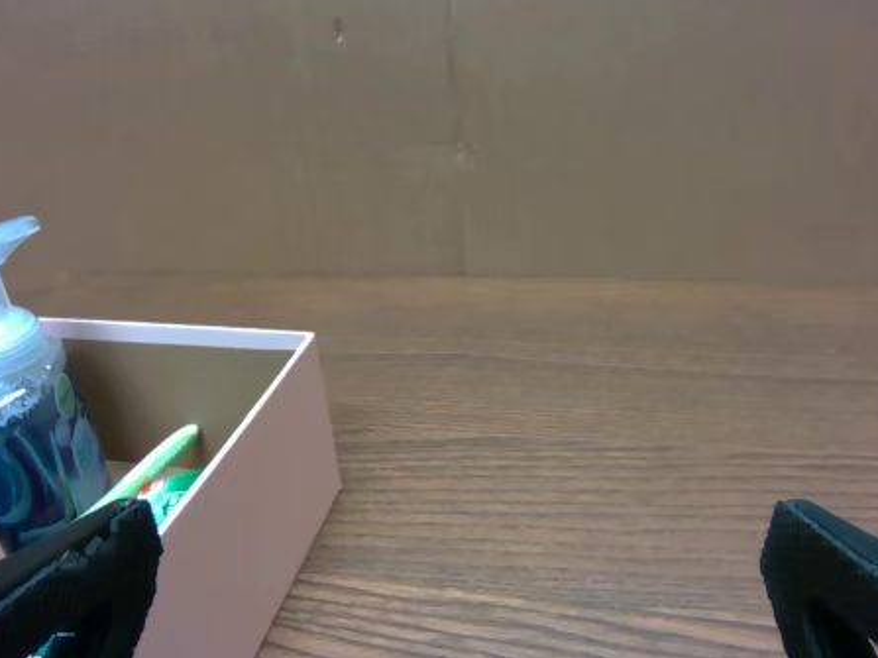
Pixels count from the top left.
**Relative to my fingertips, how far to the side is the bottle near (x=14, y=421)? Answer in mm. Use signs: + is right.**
-204

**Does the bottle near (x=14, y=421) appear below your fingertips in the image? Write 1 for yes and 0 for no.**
0

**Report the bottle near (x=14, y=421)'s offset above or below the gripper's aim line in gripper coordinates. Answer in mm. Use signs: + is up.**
-101

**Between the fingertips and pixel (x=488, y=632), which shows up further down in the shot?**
pixel (x=488, y=632)

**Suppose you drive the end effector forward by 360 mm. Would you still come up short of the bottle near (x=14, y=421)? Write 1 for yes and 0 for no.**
0

